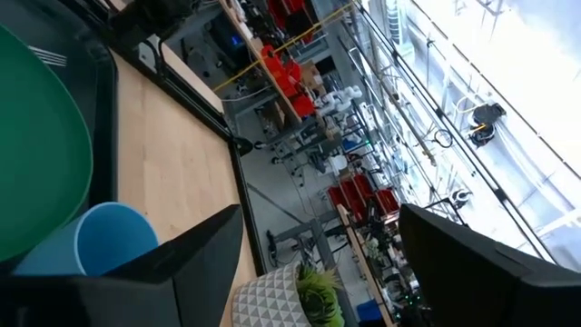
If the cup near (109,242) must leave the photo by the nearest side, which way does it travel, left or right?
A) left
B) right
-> A)
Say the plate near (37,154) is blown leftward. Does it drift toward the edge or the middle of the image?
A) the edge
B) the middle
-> A)
